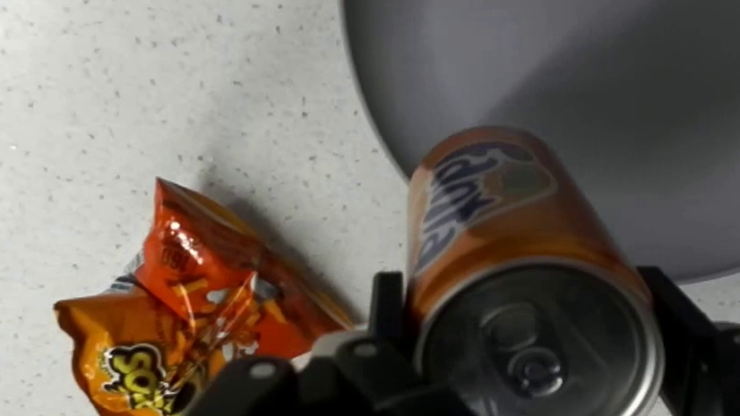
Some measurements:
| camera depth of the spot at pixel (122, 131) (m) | 0.290 |
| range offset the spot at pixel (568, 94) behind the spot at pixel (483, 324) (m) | 0.131 |
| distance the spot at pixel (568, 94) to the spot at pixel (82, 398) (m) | 0.292 |
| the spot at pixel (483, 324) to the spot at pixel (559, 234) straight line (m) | 0.026 |
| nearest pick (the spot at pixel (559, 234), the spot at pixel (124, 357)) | spot at pixel (559, 234) |
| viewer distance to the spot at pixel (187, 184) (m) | 0.299 |
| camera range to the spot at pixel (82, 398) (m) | 0.355 |
